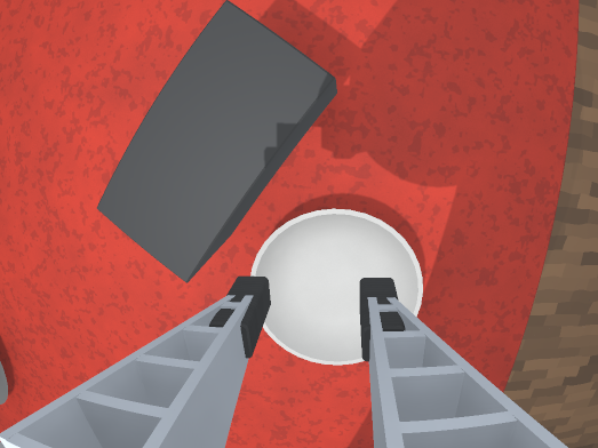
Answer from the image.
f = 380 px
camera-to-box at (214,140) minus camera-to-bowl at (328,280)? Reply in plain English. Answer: Approximately -93 mm.
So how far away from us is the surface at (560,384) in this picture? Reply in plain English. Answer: Depth: 1225 mm.
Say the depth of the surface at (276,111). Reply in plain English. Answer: Maybe 150 mm.
